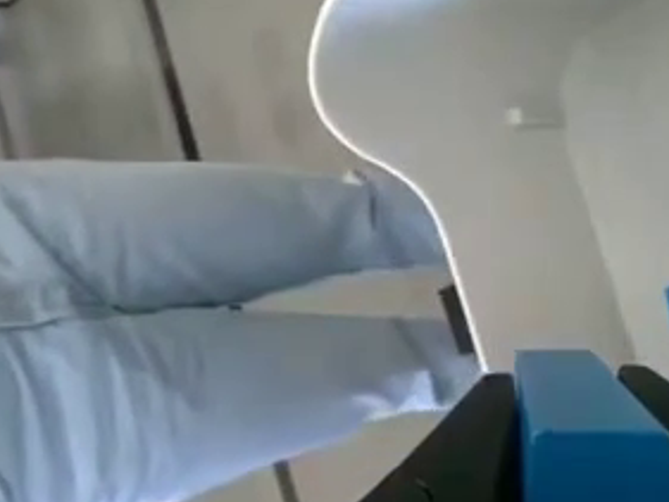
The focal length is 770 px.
From pixel (186, 146), how far is the blue block @ (594, 431)? Answer: about 77.9 inches
Say the depth of the blue block @ (594, 431). Answer: about 2.7 inches
As seen in the photo, which lies farther from the camera: pixel (158, 134) or pixel (432, 160)? Answer: pixel (158, 134)
Guess how far pixel (570, 431) is from the lens. Answer: about 2.7 inches
Who's farther from the camera here, pixel (558, 89) or pixel (255, 13)? Answer: pixel (255, 13)
What's the camera depth reading for pixel (522, 343)? Answer: about 7.3 inches
From where this photo was taken, how far away is pixel (186, 146)? Answer: about 78.4 inches
